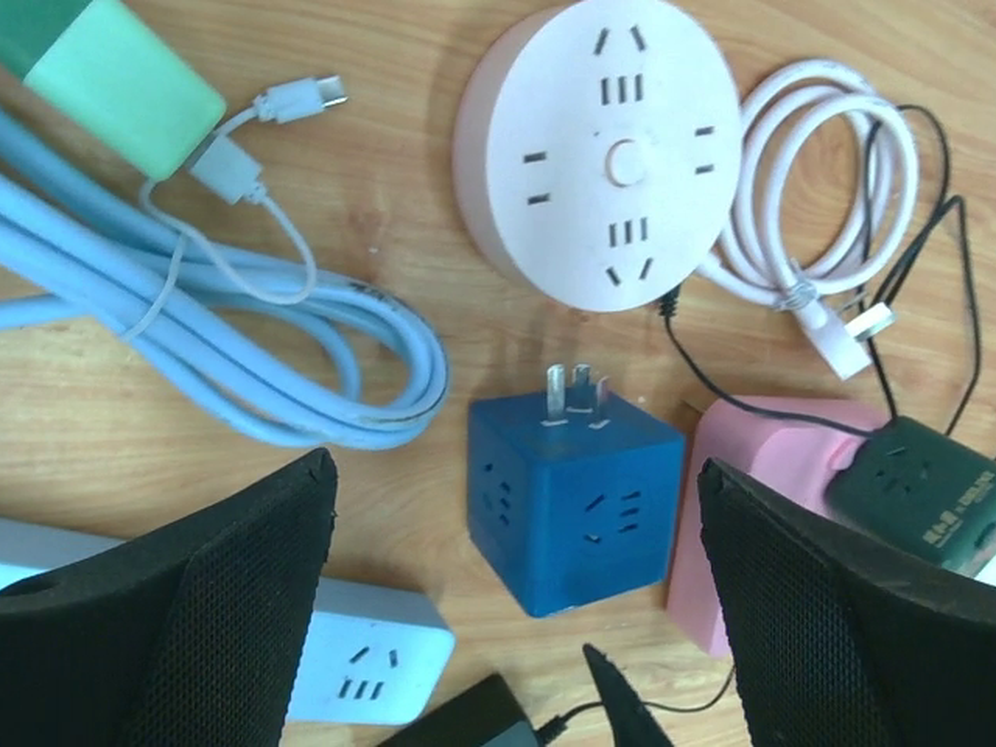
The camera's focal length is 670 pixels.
Along the image's horizontal, which way should someone push the green charger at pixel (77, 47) to move it toward the white power strip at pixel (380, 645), left or right? right
After mirroring the image horizontally, which of the two has the larger x coordinate, the white power strip or the black adapter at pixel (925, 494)? the white power strip
Would panning the wrist camera slightly left bring the green charger nearer the image centre? yes
Judged from the camera's view, is the sentence 'the black adapter is not on the gripper's left' false or true? true
Would the lens need a shorter focus distance for the green charger than for the black adapter? yes
Sorting objects by depth in ascending order, with depth measured from the camera, which comes first, the white power strip or the green charger? the green charger
